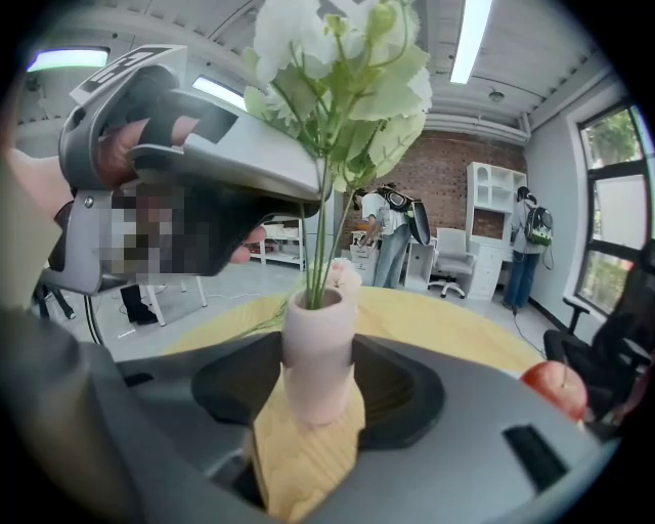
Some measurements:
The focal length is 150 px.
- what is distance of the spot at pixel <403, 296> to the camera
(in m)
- 0.362 meters
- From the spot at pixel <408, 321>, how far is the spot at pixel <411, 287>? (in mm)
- 2094 millimeters
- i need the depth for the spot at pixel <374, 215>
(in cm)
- 142.9 centimeters
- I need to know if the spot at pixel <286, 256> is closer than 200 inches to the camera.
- yes
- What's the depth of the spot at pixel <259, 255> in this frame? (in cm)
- 315.2 centimeters
